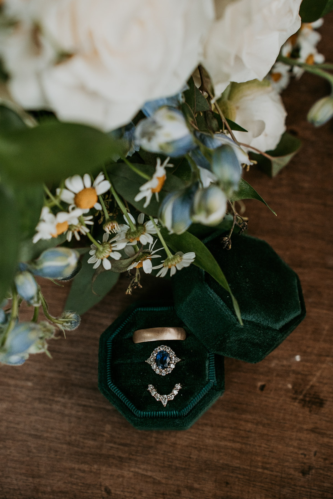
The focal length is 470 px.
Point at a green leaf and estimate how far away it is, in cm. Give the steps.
Position in the image: (201, 259)
Edges: (164, 228), (241, 324)
Size in pixels = sqrt((241 - 164)^2 + (324 - 228)^2) = 123 px
Real size: about 4.1 cm
Depth = focal length * real size / size in pixels = 470 * 4.1 / 123 = 15.7 cm
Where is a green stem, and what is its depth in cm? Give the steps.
Position in the image: (119, 201)
Edges: (103, 167), (134, 230)
Size in pixels = sqrt((134 - 103)^2 + (230 - 167)^2) = 70 px
Real size: about 2.2 cm
Depth = focal length * real size / size in pixels = 470 * 2.2 / 70 = 14.8 cm
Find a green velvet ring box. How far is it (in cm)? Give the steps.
Position in the image: (252, 295)
Edges: (173, 290), (305, 309)
Size in pixels = sqrt((305 - 173)^2 + (309 - 290)^2) = 133 px
Real size: about 5.4 cm
Depth = focal length * real size / size in pixels = 470 * 5.4 / 133 = 19.1 cm
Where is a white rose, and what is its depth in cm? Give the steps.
Position in the image: (255, 113)
Edges: (237, 83), (275, 147)
Size in pixels = sqrt((275 - 237)^2 + (147 - 83)^2) = 74 px
Real size: about 2.9 cm
Depth = focal length * real size / size in pixels = 470 * 2.9 / 74 = 18.4 cm
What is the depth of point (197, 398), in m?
0.20
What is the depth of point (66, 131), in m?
0.11
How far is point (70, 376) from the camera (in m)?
0.22
